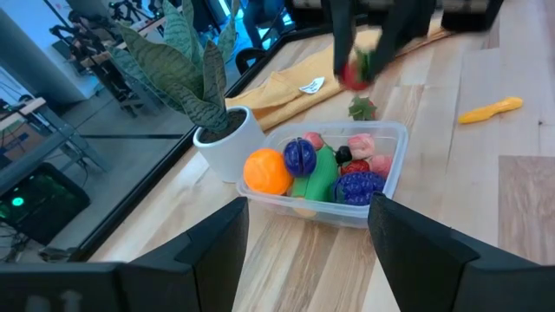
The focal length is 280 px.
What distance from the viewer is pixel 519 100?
30.8cm

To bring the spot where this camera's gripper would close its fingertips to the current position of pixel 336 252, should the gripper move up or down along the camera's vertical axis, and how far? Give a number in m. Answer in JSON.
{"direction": "down", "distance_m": 0.073}

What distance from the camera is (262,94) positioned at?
57.5cm

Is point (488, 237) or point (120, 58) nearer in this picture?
point (488, 237)

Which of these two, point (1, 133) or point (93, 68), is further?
point (93, 68)

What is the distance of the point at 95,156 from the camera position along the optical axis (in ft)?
9.486

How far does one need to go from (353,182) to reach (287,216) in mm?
102

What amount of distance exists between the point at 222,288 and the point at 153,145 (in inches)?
122.52

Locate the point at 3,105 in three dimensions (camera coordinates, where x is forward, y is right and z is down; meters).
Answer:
(2.445, -2.434, -0.473)

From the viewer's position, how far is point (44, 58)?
437.4cm

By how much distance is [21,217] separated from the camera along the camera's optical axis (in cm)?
224.6

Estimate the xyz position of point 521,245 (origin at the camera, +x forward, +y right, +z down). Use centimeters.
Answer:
(21.6, 18.8, 6.7)

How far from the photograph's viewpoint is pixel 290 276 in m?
0.275

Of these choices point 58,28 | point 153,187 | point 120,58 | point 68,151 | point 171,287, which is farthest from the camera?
point 58,28

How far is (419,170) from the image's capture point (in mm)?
305

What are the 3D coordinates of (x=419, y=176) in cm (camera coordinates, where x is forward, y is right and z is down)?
(29.9, 14.9, 1.8)

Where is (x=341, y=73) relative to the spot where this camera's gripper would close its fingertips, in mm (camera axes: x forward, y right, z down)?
(131, 42, -93)

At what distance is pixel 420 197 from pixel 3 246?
10.858ft

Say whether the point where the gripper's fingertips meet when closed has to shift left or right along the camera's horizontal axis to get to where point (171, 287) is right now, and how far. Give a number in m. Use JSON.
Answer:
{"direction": "left", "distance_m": 0.029}

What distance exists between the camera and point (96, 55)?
320.7cm

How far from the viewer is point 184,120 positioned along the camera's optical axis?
306.6cm

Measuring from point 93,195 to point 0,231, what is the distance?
0.706m

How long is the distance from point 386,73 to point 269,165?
30.3 centimetres

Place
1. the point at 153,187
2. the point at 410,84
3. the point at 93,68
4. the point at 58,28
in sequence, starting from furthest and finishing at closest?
the point at 58,28 > the point at 93,68 > the point at 153,187 > the point at 410,84

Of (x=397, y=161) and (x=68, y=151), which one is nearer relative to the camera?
(x=397, y=161)

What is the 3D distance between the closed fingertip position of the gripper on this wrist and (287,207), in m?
0.176

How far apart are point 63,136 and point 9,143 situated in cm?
57.7
